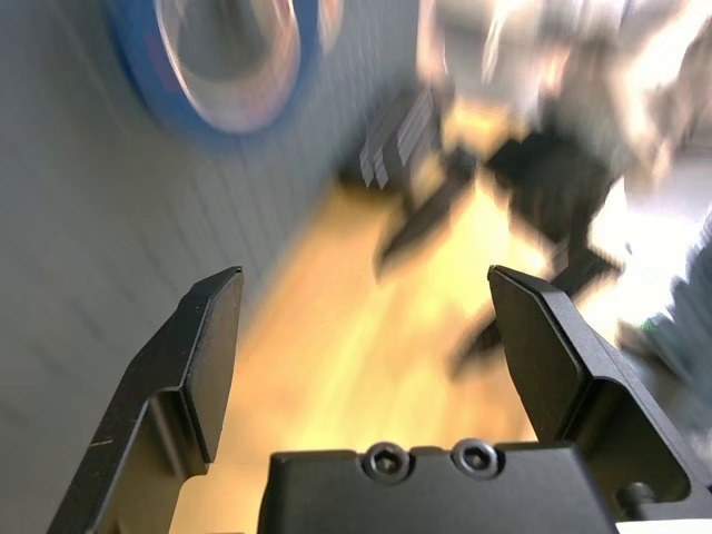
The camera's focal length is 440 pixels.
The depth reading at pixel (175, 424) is 83mm.
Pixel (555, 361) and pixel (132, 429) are 81mm apart.
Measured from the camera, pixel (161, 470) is 80mm away.
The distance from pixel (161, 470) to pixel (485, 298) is 331mm.
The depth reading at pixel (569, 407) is 87mm.
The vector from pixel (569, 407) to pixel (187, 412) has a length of 74mm.
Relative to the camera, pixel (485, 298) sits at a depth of 376mm.
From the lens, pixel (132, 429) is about 70mm away.
